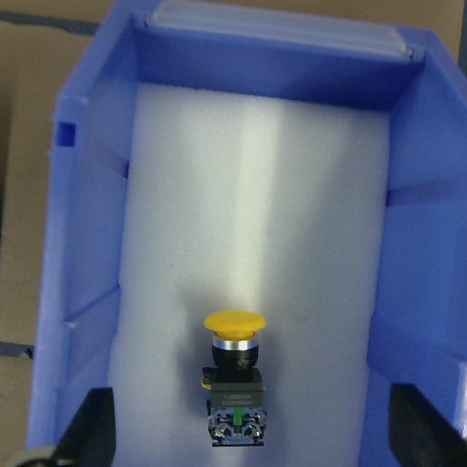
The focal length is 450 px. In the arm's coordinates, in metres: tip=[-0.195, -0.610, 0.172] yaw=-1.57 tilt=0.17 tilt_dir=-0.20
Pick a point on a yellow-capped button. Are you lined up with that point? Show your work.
Yellow-capped button: at (232, 325)
Spot straight below the gripper: (230, 337)
Gap right in the picture: about 0.001 m
Gap up in the picture: about 0.007 m
Picture right, in the arm's axes = (cos(yaw), sin(yaw)) = (cos(-1.57), sin(-1.57)) = (0.001, -1.000)
Picture up, in the arm's axes = (-sin(yaw), cos(yaw)) = (1.000, 0.001)
Move = gap right * picture right + gap up * picture up = 0.001 * (0.001, -1.000) + 0.007 * (1.000, 0.001) = (0.007, -0.001) m
Goal = tip + move = (-0.195, -0.610) + (0.007, -0.001) = (-0.188, -0.611) m
Length of the move = sqrt(0.007^2 + (-0.001)^2) = 0.007 m
Lined up (within 0.02 m)? 0.007 < 0.02, so yes
